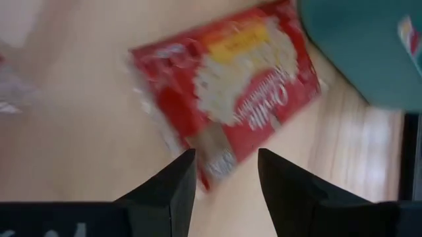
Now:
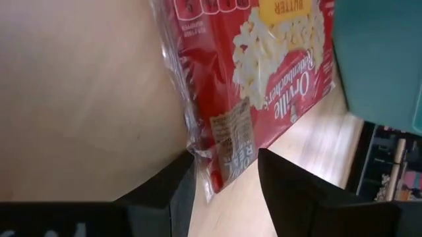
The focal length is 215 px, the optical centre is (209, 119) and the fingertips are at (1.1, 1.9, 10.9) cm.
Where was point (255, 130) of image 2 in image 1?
[231, 141]
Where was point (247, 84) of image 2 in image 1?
[214, 109]
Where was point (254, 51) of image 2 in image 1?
[215, 84]
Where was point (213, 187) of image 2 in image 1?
[203, 189]
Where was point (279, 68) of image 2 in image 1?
[245, 90]
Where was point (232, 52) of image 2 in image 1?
[194, 91]
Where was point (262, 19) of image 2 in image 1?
[216, 60]
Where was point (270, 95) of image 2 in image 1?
[241, 112]
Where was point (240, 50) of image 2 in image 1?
[200, 87]
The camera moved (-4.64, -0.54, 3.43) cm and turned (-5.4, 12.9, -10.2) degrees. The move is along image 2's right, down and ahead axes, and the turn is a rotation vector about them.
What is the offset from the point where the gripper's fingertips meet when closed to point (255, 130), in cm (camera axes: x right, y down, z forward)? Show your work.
Match in image 1: (231, 141)
Lens distortion: small
With the camera's turn undone = (231, 141) rotated by (5.4, -12.9, 10.2) degrees = (180, 120)
Disparity in x = 180 − 255 = -75 px
Pixels from centre = 180 − 209 = -29 px
Depth = (focal length × move right − pixels from centre × move ahead) ÷ disparity = (215 × (-4.64) − (-29) × 3.43) ÷ (-75) = (-997.6 − (-99.47)) ÷ (-75) = -898.13 ÷ (-75) = 12.0 cm
Right of the camera = (x − centre x) × depth ÷ focal length = (255 − 209) × 12.0 ÷ 215 = 2.6 cm
Down from the camera = (y − centre y) × depth ÷ focal length = (130 − 119) × 12.0 ÷ 215 = 0.6 cm
From the fingertips = (right, down, depth) − fingertips = (2.6, 0.6, 12.0) − (1.1, 1.9, 10.9) = (1.5, -1.3, 1.1) cm
Is that point where the fingertips would close? maybe
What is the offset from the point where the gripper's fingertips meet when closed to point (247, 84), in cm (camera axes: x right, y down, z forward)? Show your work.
Match in image 1: (214, 109)
Lens distortion: small
With the camera's turn undone = (214, 109) rotated by (5.4, -12.9, 10.2) degrees = (169, 85)
Disparity in x = 169 − 247 = -78 px
Pixels from centre = 169 − 209 = -40 px
Depth = (focal length × move right − pixels from centre × move ahead) ÷ disparity = (215 × (-4.64) − (-40) × 3.43) ÷ (-78) = (-997.6 − (-137.2)) ÷ (-78) = -860.4 ÷ (-78) = 11.0 cm
Right of the camera = (x − centre x) × depth ÷ focal length = (247 − 209) × 11.0 ÷ 215 = 1.9 cm
Down from the camera = (y − centre y) × depth ÷ focal length = (84 − 119) × 11.0 ÷ 215 = -1.8 cm
From the fingertips = (right, down, depth) − fingertips = (1.9, -1.8, 11.0) − (1.1, 1.9, 10.9) = (0.8, -3.7, 0.1) cm
Is that point where the fingertips would close? no
